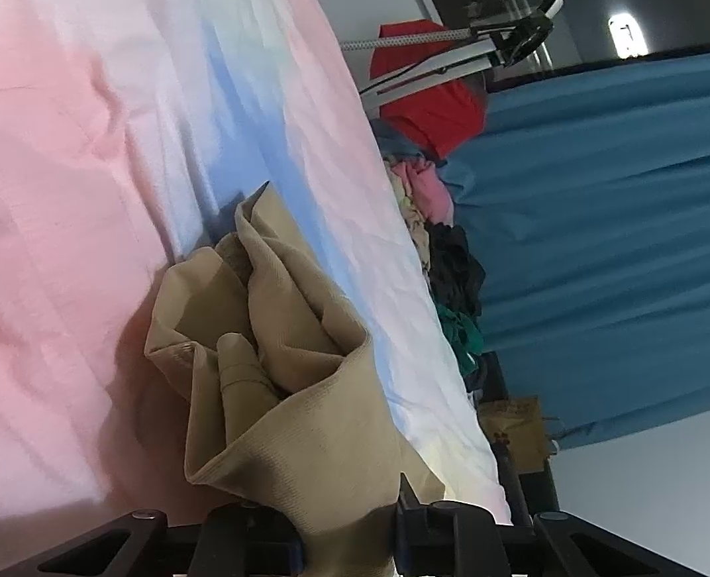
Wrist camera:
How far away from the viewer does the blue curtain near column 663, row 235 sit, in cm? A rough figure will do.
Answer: roughly 159cm
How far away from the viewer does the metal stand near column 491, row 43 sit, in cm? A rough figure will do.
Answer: roughly 101cm
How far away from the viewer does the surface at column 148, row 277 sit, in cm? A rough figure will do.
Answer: roughly 18cm
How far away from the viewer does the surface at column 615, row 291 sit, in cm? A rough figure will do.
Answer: roughly 172cm
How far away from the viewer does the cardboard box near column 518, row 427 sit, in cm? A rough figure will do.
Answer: roughly 172cm
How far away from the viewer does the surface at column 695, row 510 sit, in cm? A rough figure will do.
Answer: roughly 146cm
